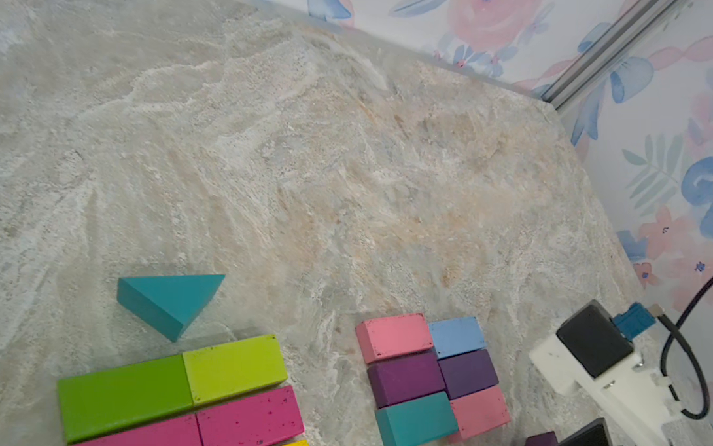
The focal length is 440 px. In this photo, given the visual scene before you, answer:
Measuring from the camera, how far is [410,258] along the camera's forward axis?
40.3cm

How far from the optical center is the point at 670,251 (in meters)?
0.634

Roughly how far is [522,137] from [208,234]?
1.588 ft

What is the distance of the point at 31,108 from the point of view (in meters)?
0.293

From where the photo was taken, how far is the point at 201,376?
0.797 ft

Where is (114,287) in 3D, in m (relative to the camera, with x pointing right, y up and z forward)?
(-0.145, -0.038, 0.260)

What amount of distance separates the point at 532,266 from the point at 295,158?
0.292 metres

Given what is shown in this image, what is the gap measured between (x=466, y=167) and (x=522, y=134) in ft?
0.552

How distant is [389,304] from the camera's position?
14.28 inches

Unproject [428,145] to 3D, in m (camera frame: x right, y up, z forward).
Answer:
(0.080, 0.077, 0.508)

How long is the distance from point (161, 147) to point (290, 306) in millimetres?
143

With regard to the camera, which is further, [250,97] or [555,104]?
[555,104]

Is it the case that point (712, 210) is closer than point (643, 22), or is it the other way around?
point (712, 210)

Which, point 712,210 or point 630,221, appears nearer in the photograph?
point 712,210

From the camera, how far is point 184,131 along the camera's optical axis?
34.6 centimetres

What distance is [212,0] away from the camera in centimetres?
43.8

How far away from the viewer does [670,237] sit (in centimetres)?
63.6
